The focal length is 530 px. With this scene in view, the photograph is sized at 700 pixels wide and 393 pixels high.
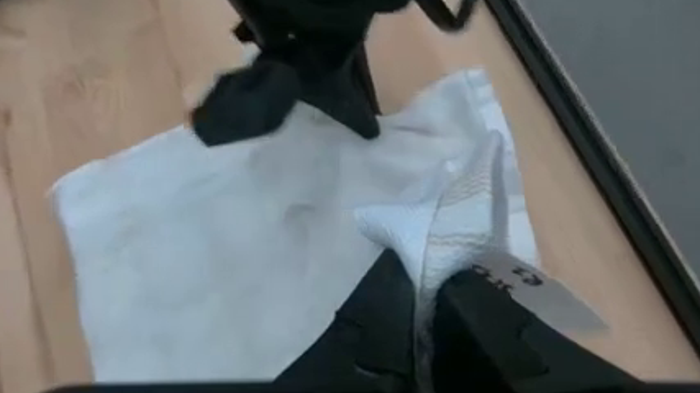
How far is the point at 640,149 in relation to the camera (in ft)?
4.183

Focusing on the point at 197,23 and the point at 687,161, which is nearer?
the point at 197,23

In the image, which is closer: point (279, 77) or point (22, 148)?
point (279, 77)

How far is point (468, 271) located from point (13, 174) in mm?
565

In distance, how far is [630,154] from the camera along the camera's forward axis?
1275 mm

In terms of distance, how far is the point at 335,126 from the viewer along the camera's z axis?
48.6 centimetres

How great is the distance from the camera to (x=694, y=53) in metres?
1.325

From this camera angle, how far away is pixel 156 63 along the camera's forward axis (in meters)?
0.542

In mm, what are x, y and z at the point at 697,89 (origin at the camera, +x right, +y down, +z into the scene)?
(883, -273, 1296)

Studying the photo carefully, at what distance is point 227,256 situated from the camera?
47.0 centimetres

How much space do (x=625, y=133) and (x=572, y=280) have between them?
104.1cm

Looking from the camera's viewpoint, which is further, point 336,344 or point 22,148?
point 22,148

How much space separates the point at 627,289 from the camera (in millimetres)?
407

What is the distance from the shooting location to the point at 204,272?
47.0 cm

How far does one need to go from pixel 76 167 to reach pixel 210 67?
0.534 ft

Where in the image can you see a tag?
(545, 295)

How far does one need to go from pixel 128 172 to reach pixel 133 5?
0.629 feet

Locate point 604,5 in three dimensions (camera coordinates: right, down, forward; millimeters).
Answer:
(696, -523, 1403)
